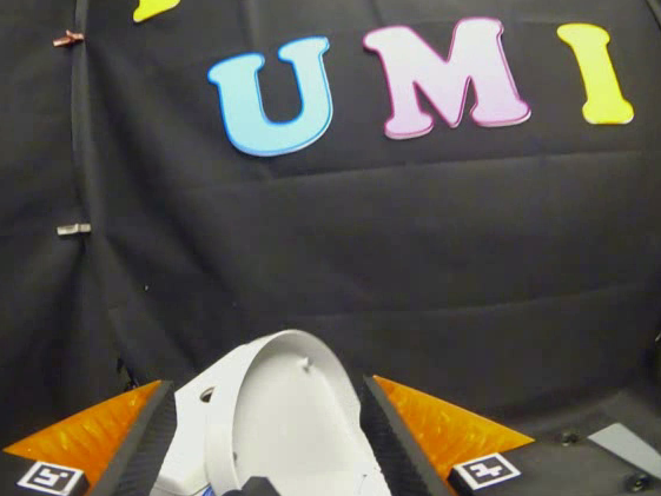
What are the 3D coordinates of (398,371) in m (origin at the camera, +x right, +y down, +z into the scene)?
(0.195, 0.387, 1.001)

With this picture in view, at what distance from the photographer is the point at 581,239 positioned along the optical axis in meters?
0.849

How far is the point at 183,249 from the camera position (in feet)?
3.556

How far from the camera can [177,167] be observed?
1023 mm

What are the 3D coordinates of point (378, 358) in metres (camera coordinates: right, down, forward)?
(0.138, 0.343, 1.006)

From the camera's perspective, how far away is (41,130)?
0.954m

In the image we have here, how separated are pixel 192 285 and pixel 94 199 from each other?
48.6 centimetres

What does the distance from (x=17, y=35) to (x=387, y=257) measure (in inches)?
59.67

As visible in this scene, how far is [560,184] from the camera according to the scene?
0.840 metres

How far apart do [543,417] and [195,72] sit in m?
1.588

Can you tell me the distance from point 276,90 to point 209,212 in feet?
1.407

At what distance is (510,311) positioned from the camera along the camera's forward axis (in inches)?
35.82

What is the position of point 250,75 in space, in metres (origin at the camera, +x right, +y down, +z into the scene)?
(-0.208, -0.544, 0.952)

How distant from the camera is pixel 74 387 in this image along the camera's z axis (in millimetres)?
1000

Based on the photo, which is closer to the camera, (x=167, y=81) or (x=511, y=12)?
(x=511, y=12)

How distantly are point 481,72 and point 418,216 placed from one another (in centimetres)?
45.9

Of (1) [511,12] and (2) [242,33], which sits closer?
(1) [511,12]

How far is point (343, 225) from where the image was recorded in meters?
0.960

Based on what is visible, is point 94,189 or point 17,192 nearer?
point 17,192

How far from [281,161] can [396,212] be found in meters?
0.330

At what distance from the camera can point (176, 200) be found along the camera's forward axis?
3.406ft
